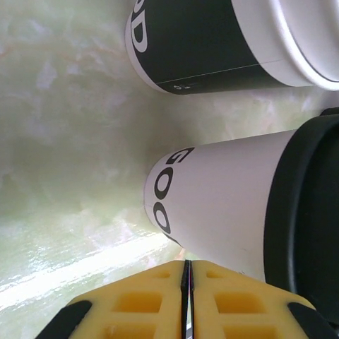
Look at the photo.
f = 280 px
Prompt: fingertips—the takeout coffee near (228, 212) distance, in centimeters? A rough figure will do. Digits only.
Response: 2

